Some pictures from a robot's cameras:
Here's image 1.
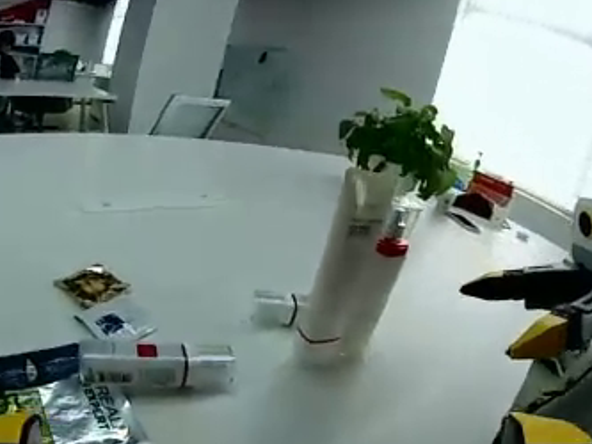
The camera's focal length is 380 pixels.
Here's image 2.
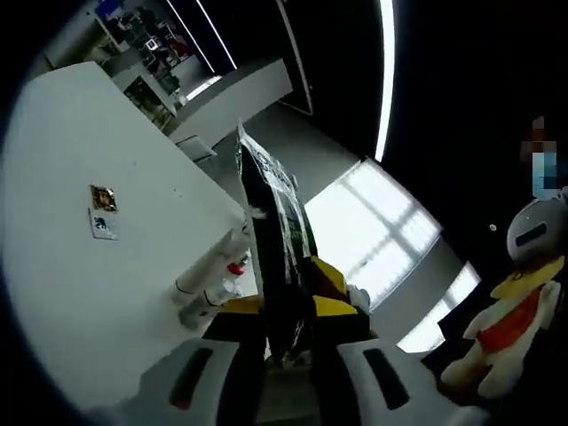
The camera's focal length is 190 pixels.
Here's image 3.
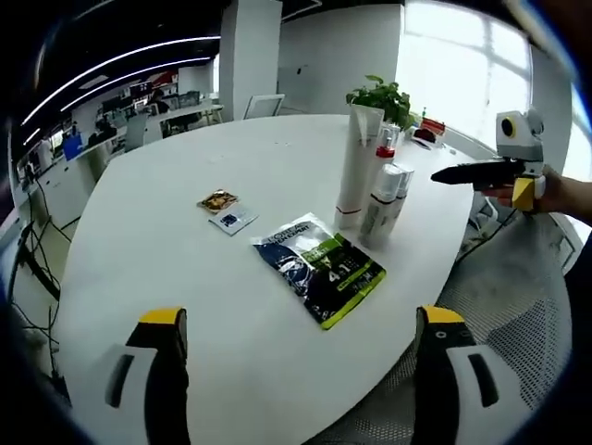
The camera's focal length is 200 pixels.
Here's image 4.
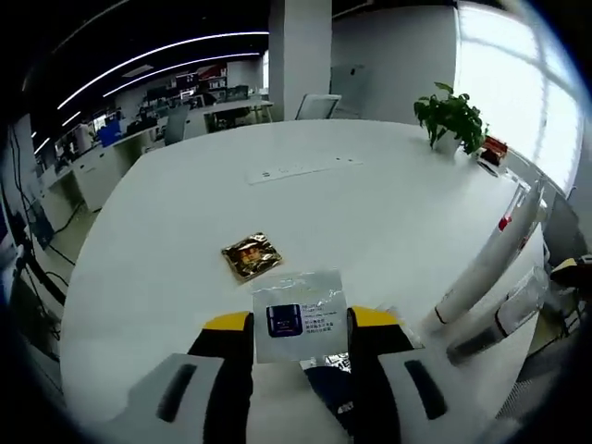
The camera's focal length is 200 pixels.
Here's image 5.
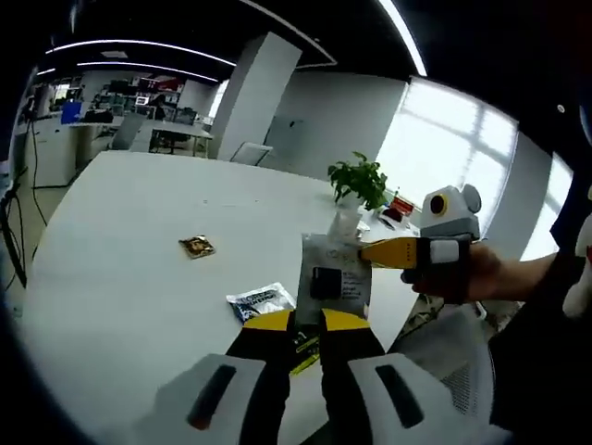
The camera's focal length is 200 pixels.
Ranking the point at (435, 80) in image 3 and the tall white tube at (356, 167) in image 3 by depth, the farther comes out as the point at (435, 80) in image 3.
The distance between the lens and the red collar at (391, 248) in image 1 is 33 cm.
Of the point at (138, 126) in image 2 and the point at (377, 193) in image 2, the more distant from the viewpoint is the point at (377, 193) in image 2.
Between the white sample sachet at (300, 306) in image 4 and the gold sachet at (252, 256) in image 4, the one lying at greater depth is the gold sachet.
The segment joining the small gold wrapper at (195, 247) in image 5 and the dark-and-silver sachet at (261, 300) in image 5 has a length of 18 cm.
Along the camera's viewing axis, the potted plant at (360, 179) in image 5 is 103 cm out.
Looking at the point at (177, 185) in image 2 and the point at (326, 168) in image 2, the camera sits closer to the point at (177, 185) in image 2.
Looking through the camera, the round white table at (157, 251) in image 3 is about 24 cm away.
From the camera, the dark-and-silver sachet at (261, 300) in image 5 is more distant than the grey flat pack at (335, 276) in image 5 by 17 cm.
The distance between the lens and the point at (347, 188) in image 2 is 276 cm.
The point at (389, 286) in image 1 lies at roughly 35 cm from the camera.
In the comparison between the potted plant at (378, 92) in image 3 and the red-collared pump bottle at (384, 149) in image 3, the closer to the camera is the red-collared pump bottle.
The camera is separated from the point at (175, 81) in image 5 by 381 cm.
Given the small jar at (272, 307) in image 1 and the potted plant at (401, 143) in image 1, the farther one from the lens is the potted plant.
